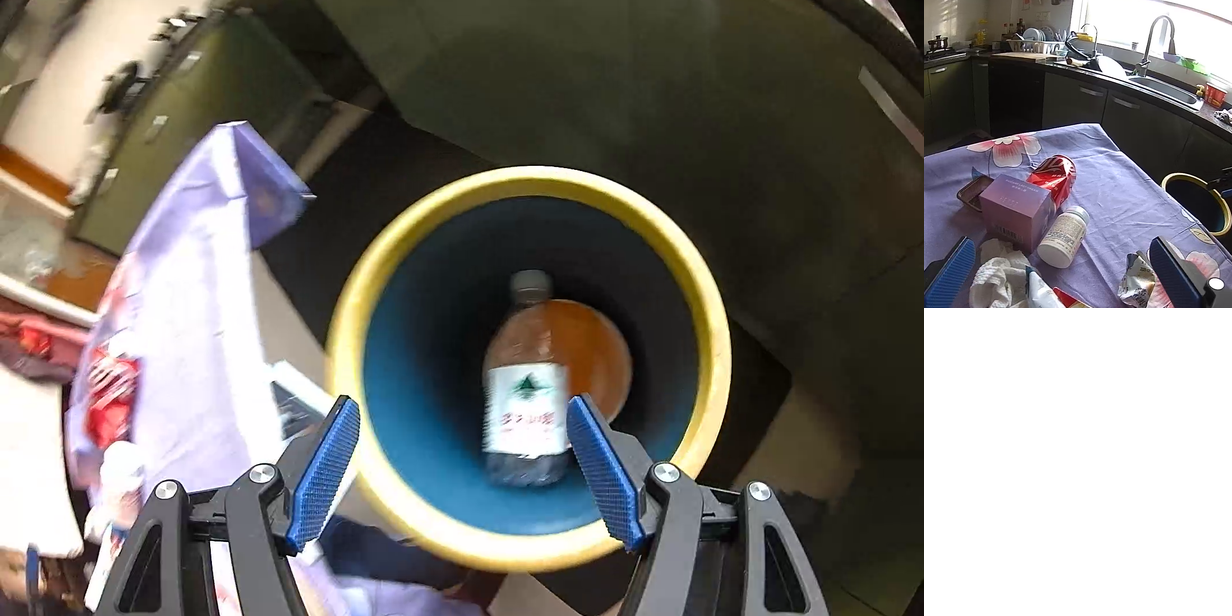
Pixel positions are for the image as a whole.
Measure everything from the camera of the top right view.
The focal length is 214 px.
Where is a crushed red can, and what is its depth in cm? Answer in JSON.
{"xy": [1055, 177], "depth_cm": 32.7}
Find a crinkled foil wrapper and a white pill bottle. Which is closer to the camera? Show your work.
Crinkled foil wrapper: at (1136, 282), depth ≈ 22.4 cm
White pill bottle: at (1065, 237), depth ≈ 25.6 cm
Comparison: 22.4 < 25.6
Closer: crinkled foil wrapper
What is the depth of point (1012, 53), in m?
1.263
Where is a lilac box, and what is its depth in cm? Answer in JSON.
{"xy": [1017, 210], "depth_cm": 24.0}
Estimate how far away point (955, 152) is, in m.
0.409
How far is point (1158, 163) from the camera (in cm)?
88.0
